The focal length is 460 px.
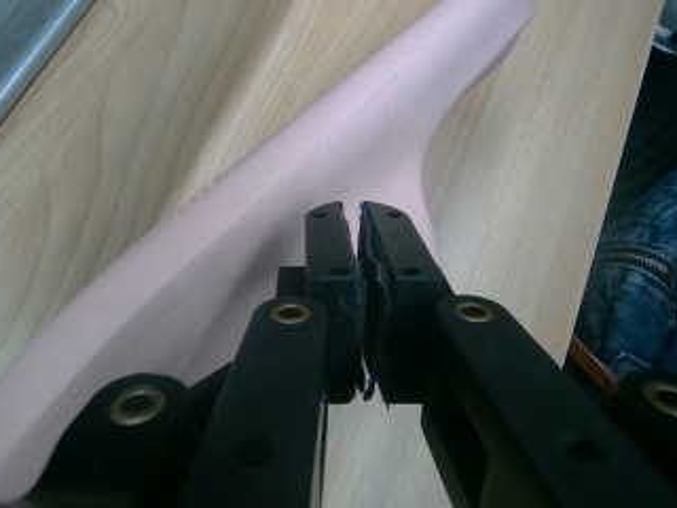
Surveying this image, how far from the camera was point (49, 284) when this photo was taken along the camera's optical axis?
0.189 metres

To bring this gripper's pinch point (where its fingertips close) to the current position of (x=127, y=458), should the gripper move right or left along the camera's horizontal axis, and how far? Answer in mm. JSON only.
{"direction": "left", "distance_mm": 25}

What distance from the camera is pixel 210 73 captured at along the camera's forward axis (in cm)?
22.8

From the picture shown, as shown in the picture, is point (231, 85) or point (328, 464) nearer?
point (328, 464)

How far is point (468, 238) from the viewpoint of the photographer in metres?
0.234

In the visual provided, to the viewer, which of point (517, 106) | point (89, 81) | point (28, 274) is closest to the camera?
point (28, 274)

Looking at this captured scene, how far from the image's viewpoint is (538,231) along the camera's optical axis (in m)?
0.244

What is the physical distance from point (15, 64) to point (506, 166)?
24.8cm

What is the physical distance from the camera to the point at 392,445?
0.662ft

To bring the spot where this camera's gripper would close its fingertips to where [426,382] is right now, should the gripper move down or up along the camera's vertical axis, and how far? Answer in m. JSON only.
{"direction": "down", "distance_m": 0.029}

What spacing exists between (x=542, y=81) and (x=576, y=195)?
0.232 ft

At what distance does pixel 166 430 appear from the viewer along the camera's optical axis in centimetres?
5.6

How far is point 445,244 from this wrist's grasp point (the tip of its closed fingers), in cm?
13.4

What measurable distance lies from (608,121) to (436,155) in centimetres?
11.3

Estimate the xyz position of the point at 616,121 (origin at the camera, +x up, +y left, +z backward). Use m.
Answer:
(0.077, -0.162, -0.273)

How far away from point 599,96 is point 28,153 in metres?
0.306

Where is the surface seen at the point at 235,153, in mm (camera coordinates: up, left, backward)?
(48, 50, -220)

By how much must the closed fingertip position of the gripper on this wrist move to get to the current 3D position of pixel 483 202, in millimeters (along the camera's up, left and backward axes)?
(22, -74, -133)

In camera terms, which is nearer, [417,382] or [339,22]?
[417,382]

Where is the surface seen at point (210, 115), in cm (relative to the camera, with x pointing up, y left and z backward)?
(6.8, 6.3, -22.2)

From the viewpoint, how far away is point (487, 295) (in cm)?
22.9

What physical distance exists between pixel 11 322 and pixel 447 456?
0.612ft

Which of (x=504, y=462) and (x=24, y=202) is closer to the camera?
(x=504, y=462)

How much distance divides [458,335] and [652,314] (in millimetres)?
266

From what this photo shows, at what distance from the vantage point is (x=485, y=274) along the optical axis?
23.1cm

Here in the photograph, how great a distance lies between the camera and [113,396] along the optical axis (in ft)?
0.199

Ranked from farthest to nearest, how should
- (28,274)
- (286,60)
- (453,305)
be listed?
(286,60)
(28,274)
(453,305)
